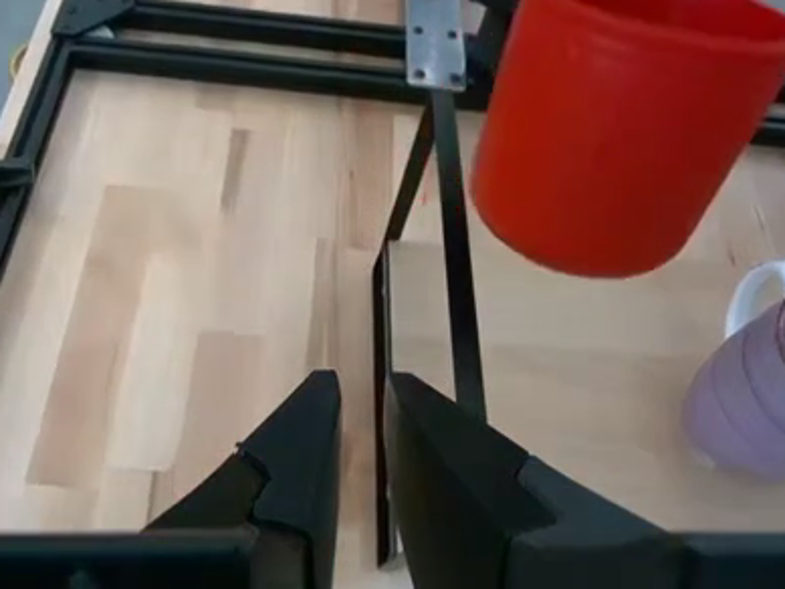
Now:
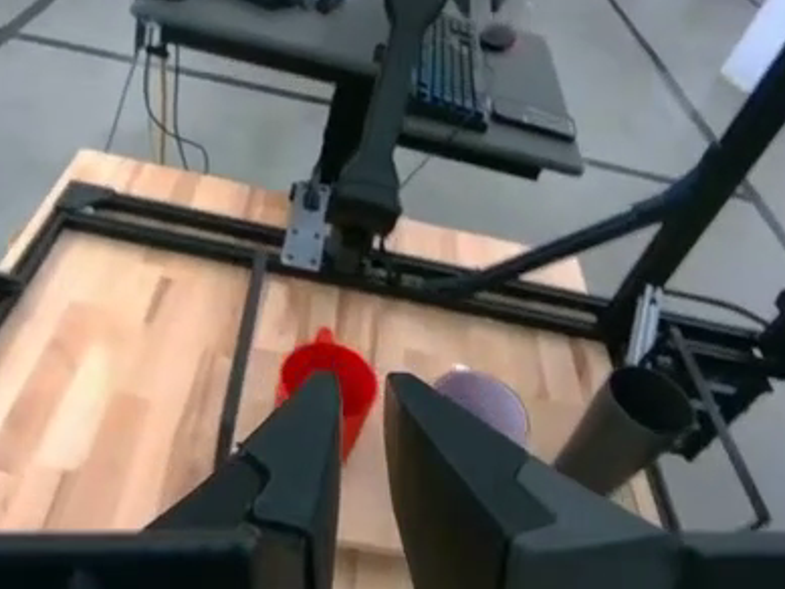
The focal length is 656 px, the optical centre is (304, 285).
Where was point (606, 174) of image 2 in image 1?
out of view
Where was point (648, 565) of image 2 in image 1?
on the gripper
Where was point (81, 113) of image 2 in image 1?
out of view
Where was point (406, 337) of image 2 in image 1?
hidden
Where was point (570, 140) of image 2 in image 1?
out of view
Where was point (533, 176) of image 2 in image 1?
out of view
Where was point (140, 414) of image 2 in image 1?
[245, 362]
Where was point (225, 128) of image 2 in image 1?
out of view
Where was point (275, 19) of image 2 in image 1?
out of view
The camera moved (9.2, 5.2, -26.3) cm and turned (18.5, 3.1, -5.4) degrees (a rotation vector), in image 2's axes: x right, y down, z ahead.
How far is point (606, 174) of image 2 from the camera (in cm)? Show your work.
Same point in image 1: out of view, so can't triangulate
Depth by eye: about 289.6 cm
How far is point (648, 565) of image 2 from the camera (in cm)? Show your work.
Same point in image 1: it moves with the camera, so can't triangulate
Depth by eye: about 3.9 cm
